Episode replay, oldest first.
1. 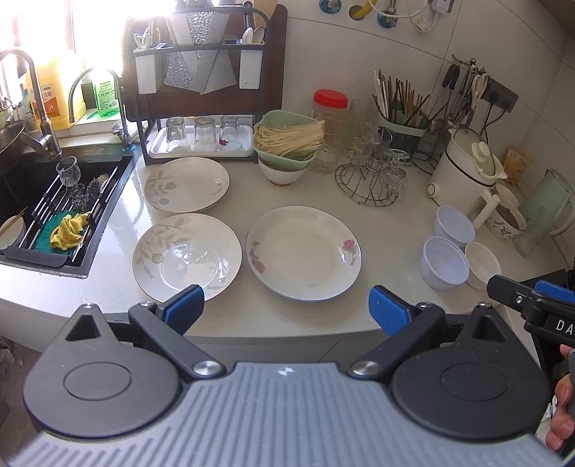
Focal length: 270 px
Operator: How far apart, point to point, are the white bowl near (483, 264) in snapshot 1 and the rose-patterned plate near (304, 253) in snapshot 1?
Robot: It's about 44.4 cm.
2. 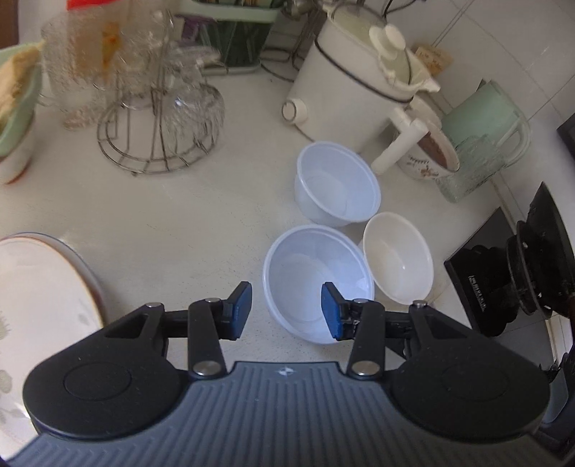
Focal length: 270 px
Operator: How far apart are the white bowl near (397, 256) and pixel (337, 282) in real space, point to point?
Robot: ~12.2 cm
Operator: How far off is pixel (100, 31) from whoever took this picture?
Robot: About 19.1 cm.
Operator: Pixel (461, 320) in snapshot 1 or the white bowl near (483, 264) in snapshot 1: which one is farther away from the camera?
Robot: I think the white bowl near (483, 264) in snapshot 1.
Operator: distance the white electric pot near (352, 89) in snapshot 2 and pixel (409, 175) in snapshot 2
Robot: About 22.9 cm apart.
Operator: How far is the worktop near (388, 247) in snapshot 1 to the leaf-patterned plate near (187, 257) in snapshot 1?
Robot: 39.2 cm
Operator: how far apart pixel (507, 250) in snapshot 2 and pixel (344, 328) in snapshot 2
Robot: That's roughly 58.0 cm.
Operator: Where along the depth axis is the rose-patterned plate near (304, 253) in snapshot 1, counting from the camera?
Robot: Looks like 48.2 cm.
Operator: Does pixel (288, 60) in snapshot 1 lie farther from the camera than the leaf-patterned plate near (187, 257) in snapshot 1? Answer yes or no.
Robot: yes
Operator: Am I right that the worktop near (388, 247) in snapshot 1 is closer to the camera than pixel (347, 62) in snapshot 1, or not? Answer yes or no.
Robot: yes
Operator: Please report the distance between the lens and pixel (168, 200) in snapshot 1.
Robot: Close to 52.2 cm.
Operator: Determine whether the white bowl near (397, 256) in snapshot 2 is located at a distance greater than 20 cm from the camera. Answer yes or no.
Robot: yes
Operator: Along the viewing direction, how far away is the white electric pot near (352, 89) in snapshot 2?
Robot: The white electric pot near (352, 89) in snapshot 2 sits about 30.4 cm away.
